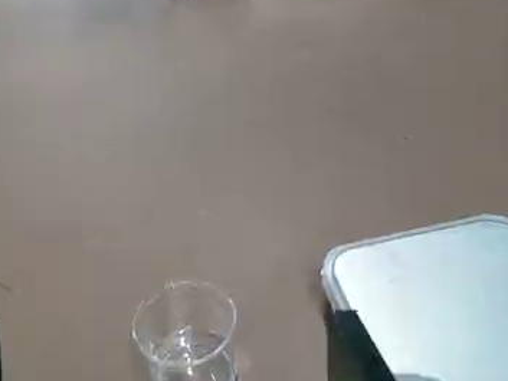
how far is the hand from the square-plated grey balance at 464,304 at the finger tips
Give it in centimeters.
25 centimetres
